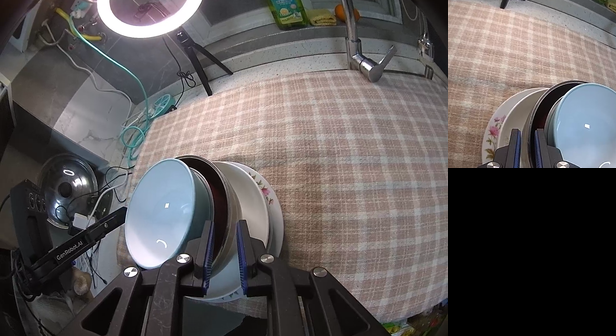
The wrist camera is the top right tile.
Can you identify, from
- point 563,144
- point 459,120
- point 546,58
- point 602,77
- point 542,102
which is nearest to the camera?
point 563,144

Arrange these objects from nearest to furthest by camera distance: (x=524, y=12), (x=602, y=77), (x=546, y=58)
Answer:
1. (x=546, y=58)
2. (x=602, y=77)
3. (x=524, y=12)

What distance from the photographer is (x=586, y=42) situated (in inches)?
16.63

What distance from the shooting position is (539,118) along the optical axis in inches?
5.44

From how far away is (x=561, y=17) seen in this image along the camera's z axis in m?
0.51

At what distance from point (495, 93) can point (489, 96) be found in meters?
0.01

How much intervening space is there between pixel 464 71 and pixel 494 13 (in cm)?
17.8

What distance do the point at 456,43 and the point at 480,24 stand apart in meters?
0.07

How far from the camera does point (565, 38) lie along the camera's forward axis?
39.4cm

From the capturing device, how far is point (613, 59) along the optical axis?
43.9 cm

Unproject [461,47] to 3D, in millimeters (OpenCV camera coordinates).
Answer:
(-126, -65, 273)

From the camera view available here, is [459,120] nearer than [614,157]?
No

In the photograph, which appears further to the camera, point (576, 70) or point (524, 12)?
point (524, 12)

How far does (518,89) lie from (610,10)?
49.1cm

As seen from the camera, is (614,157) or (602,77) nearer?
(614,157)

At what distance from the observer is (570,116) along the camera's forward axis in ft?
0.42

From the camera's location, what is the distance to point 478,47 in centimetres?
28.6

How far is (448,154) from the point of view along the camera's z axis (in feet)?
0.61

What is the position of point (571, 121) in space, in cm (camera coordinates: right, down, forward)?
(3.1, 3.0, 12.6)

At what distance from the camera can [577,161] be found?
11.6 cm

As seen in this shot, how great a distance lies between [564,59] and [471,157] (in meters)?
0.26

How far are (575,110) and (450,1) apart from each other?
37.3 centimetres

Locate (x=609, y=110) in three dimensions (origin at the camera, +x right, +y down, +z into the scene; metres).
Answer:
(0.078, 0.026, 0.152)
